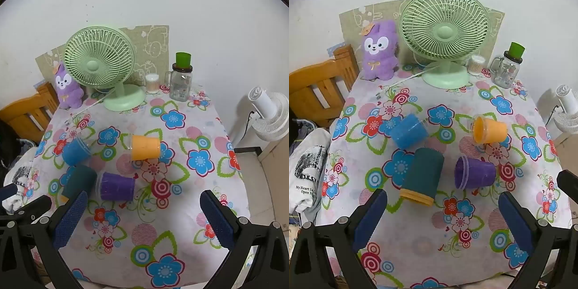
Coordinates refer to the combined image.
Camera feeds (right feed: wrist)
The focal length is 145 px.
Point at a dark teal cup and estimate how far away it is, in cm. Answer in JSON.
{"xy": [423, 174], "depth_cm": 26.3}
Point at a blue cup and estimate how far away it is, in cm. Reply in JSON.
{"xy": [409, 132], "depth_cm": 29.9}
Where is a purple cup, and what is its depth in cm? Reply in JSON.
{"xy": [474, 173], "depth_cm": 26.0}
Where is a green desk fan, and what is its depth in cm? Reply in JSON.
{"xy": [444, 33], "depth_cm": 24.3}
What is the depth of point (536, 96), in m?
0.711
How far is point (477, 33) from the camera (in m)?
0.245
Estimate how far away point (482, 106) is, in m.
0.430
